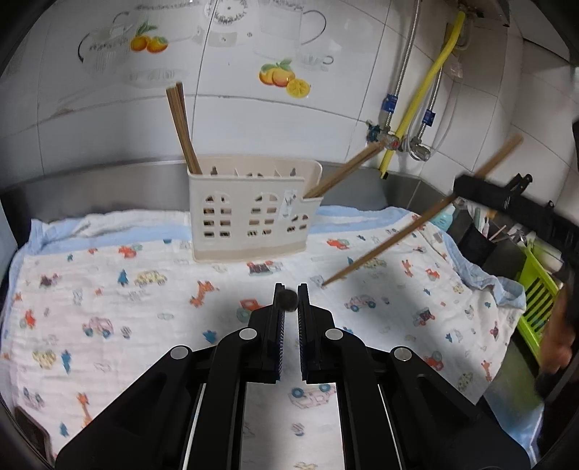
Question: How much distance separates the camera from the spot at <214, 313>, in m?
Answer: roughly 0.255 metres

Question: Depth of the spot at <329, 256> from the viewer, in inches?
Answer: roughly 15.5 inches

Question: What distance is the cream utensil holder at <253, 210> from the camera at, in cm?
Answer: roughly 28.8 centimetres

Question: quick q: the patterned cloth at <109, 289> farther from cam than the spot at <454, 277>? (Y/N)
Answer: N

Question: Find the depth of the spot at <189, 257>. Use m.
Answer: roughly 0.317 metres

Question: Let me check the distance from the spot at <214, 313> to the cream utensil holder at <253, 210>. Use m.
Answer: roughly 0.143 metres

